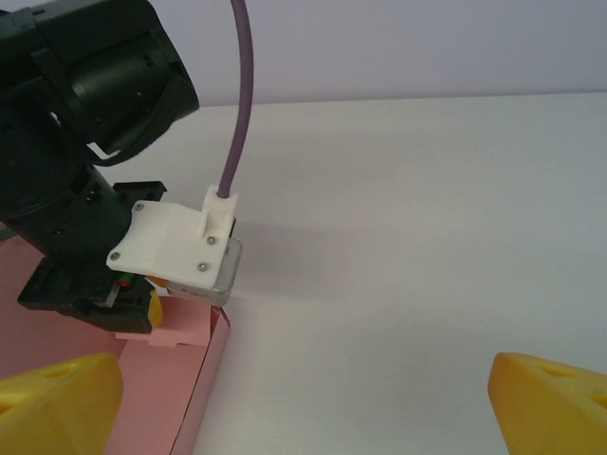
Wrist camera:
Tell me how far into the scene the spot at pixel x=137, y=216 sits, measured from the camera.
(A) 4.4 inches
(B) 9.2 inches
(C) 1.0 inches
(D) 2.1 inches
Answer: B
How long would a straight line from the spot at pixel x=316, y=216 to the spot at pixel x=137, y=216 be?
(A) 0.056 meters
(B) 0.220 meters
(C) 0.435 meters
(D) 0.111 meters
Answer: B
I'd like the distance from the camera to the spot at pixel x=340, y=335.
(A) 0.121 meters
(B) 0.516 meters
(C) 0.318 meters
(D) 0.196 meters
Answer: C
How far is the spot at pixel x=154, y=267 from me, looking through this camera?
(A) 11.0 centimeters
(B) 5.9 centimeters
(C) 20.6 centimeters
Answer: C
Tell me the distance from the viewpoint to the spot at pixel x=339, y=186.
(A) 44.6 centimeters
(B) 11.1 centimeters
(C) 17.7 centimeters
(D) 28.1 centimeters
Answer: A
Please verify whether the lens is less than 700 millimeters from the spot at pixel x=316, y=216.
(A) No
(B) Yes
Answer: B
